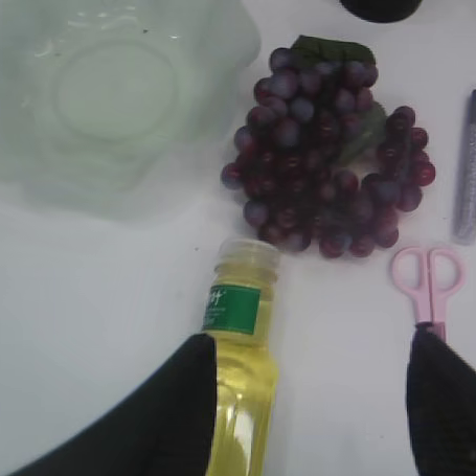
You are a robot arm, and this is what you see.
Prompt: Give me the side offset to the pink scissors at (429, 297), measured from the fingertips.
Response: Right 3.4 inches

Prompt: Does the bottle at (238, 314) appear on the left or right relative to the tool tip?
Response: Left

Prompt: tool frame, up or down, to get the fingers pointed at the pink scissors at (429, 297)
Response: Down

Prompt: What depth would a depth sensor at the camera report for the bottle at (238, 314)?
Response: 11.7 inches

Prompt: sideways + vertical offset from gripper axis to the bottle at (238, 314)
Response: Left 1.6 inches, then down 3.0 inches

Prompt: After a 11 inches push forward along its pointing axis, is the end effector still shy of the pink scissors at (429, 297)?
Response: No

